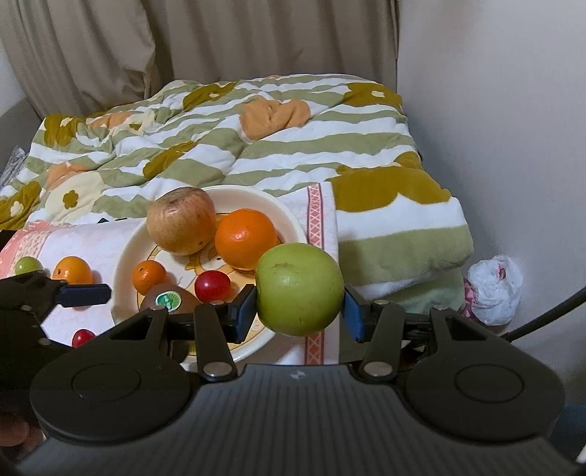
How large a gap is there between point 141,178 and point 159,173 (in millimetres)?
61

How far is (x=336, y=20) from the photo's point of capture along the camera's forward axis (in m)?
0.999

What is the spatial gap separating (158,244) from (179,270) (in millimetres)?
37

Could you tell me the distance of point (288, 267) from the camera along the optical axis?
0.120 metres

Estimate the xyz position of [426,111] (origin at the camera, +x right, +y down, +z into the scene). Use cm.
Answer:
(46.9, -41.1, 84.6)

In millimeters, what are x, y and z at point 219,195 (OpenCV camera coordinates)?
(-85, -33, 293)

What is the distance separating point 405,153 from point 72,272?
641mm

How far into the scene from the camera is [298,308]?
11.4cm

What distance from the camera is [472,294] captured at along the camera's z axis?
506 millimetres

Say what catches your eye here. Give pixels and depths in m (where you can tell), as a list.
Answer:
- green apple [300,289]: 0.115 m
- cherry tomato [82,336]
- white bag [494,289]: 0.467 m
- cream plate [124,256]: 0.248 m
- striped quilt [256,146]: 0.741 m
- green fruit [27,264]

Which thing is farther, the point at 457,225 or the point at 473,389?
the point at 457,225

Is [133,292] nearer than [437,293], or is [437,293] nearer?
[133,292]

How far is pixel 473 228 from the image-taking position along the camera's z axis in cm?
65.1

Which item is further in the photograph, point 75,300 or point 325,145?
point 325,145

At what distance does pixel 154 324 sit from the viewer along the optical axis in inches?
2.95

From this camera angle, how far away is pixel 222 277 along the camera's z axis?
0.742 feet

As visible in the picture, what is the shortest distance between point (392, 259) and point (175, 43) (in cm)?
133.5

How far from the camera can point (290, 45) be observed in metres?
1.092
